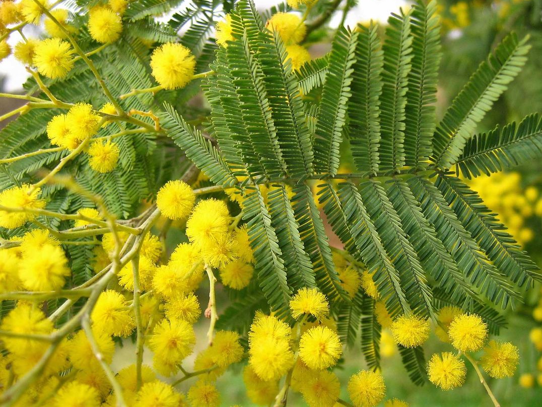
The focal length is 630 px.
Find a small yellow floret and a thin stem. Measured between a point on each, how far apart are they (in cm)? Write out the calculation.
Small yellow floret: at (44, 270), depth ≈ 14.0 cm
Thin stem: at (138, 319), depth ≈ 15.2 cm
Difference in the image plane ≈ 2.3 cm
Depth difference = 15.2 - 14.0 = 1.2 cm
Distance = √(difference in the image plane² + depth difference²) = √(2.3² + 1.2²) = 2.6 cm
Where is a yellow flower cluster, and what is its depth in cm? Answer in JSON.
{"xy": [516, 201], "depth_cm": 31.7}
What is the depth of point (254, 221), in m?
0.168
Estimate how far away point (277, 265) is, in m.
0.164
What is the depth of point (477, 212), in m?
0.168
